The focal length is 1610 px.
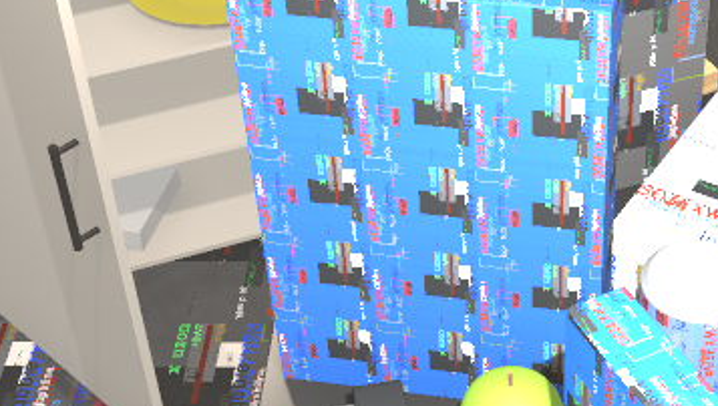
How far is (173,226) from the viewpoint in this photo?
246.9 cm

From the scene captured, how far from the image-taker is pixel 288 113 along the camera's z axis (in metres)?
0.862

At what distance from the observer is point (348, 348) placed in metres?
0.973

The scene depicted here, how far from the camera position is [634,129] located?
1.085 metres

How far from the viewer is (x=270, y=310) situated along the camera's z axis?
2.327 metres

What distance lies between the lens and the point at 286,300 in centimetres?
95.8

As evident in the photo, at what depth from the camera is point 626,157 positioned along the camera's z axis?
1.099 m

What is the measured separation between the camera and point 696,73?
3.503 ft

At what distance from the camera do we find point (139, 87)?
8.016ft
